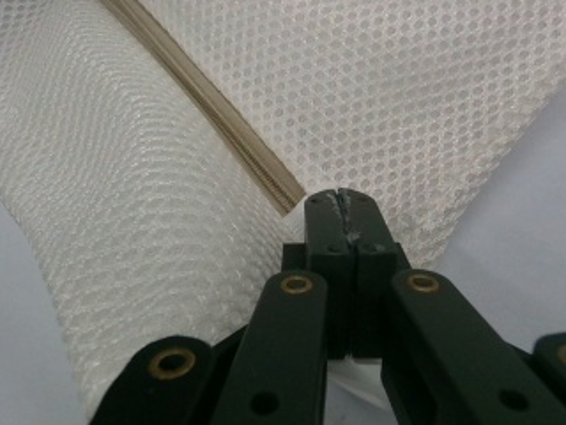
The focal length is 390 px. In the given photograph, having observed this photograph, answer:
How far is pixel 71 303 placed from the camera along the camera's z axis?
9.5 cm

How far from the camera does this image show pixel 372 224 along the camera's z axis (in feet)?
0.273

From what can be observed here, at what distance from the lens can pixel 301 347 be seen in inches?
2.20

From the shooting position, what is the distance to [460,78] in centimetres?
10.6

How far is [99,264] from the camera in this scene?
9.7cm

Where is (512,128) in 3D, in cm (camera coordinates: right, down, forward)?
(6.2, -2.3, 9.8)

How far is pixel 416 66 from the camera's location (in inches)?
4.36

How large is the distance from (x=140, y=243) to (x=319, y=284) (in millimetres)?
49

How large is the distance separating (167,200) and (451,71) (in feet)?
0.285

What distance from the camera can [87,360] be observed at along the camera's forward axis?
0.088 metres

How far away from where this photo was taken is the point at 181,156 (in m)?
0.107

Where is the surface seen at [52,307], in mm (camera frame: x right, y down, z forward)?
(-72, 30, 126)

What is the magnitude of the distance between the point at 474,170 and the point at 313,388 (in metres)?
0.074

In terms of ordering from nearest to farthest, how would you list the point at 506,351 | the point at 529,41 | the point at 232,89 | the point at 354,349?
the point at 506,351, the point at 354,349, the point at 529,41, the point at 232,89

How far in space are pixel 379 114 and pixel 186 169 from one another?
0.057m

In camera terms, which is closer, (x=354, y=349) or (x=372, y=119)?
(x=354, y=349)

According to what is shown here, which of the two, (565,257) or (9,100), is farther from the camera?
(9,100)
